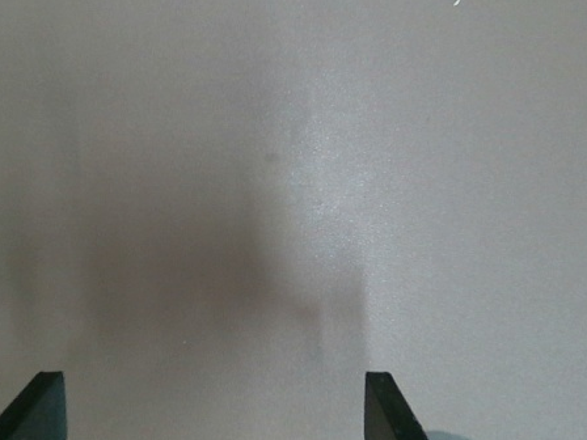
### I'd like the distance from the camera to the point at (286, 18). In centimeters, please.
Roughly 20.1 cm.

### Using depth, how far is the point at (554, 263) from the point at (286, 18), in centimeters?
Roughly 14.8 cm.

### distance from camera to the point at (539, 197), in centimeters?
Roughly 21.5 cm.

